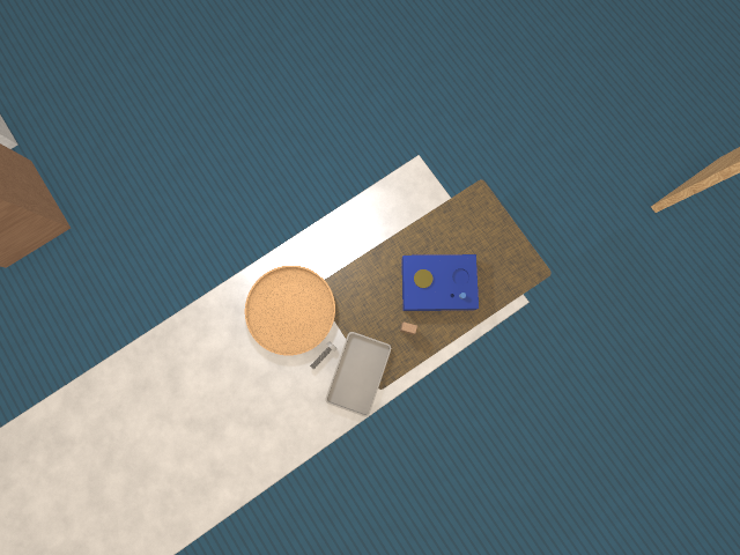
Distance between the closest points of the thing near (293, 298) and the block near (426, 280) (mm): 181 mm
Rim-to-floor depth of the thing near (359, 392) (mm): 16 mm
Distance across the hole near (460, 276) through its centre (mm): 45 mm
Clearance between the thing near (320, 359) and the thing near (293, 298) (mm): 15 mm
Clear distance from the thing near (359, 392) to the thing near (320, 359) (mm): 14 mm
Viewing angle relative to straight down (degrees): 9 deg
